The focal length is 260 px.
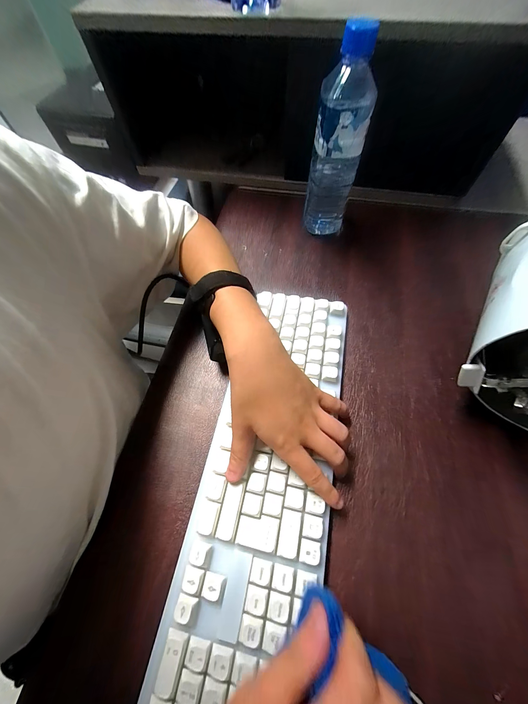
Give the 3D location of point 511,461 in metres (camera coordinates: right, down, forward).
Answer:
(0.267, 0.118, 0.276)

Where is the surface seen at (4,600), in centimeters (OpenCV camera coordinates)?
(-17.2, 16.5, 17.0)

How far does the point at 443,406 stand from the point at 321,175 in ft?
1.125

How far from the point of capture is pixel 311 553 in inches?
8.66

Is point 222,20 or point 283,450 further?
point 222,20

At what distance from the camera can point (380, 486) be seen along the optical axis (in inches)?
10.47

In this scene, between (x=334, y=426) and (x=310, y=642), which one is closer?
(x=310, y=642)

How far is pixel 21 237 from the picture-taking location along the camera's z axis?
179mm

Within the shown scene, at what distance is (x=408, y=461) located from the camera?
0.276 m

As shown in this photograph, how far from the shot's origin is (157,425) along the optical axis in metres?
0.300

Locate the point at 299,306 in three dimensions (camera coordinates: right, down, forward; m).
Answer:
(0.047, -0.060, 0.338)

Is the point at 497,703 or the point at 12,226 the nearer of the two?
the point at 12,226

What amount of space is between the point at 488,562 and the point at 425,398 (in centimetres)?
15.5

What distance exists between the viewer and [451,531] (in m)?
0.244

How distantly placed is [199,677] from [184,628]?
0.030 meters

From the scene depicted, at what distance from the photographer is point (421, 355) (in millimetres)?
336

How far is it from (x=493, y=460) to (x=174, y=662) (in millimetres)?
347

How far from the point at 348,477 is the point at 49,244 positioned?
33.8 centimetres

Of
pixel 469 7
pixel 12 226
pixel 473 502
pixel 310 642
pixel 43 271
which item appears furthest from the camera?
pixel 469 7

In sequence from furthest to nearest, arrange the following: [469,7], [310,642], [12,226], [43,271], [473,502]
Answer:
[469,7] > [473,502] > [43,271] > [12,226] > [310,642]

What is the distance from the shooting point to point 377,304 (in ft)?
1.234

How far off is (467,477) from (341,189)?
0.394 m

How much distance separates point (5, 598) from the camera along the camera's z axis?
17.0cm
